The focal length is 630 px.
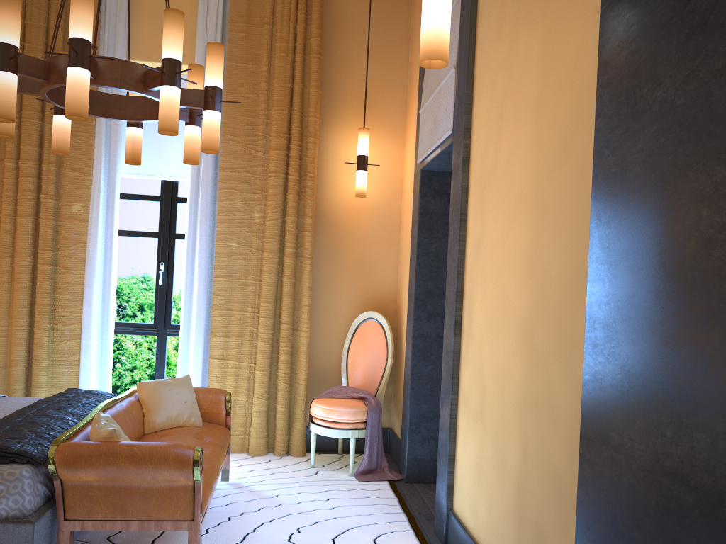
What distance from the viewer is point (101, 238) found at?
4.74 m

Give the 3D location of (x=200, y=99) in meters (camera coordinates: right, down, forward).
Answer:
(-0.79, -0.91, 3.08)

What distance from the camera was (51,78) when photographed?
2778 mm

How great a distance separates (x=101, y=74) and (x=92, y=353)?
2569 mm

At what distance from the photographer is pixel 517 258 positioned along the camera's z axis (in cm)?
252

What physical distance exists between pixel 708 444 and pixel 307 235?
400cm

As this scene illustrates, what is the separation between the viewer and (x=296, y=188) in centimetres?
482

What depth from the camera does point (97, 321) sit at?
15.5ft

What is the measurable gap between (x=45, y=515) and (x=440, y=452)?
1910mm

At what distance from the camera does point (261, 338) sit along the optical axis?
477 centimetres

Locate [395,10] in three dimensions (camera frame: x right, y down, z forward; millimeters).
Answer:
(269, -2247, 5132)

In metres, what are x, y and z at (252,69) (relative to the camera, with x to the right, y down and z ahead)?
(-0.85, -1.67, 4.84)

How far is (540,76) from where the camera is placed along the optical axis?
7.81ft

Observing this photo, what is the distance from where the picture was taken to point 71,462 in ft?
8.43

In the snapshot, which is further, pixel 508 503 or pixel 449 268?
pixel 449 268

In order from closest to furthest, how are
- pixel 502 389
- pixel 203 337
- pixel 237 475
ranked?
pixel 502 389
pixel 237 475
pixel 203 337

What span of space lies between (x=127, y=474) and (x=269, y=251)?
2.42 meters

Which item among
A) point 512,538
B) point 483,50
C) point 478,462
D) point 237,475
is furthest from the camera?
point 237,475

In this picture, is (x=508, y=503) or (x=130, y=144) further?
(x=130, y=144)

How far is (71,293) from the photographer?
4678 mm

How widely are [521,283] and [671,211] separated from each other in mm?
1323

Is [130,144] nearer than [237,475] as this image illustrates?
Yes

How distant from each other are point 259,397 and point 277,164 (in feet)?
5.83
